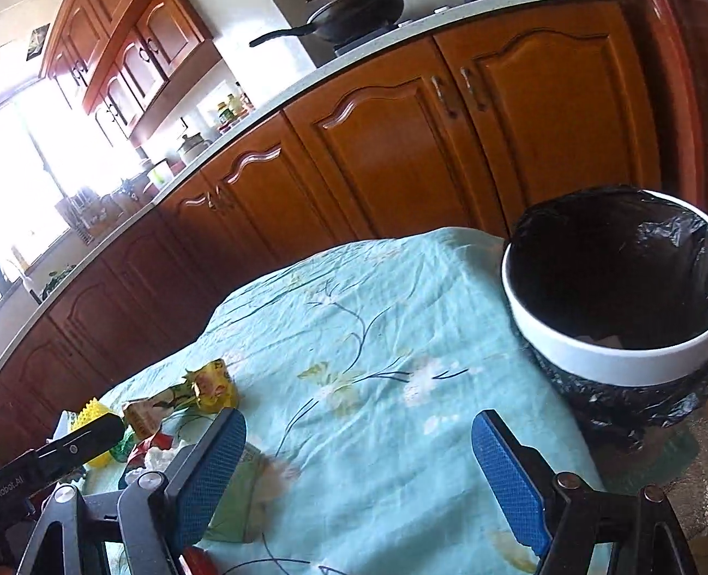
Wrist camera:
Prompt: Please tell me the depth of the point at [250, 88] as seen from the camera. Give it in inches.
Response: Roughly 44.2 in.

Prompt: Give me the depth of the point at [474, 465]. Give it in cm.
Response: Roughly 16.2 cm.

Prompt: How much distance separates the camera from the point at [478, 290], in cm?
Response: Roughly 27.7 cm.

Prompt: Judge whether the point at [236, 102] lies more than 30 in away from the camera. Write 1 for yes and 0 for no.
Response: 1

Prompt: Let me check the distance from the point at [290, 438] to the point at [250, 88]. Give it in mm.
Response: Roughly 1321 mm.

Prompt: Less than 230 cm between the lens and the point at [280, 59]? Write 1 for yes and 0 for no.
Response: 1

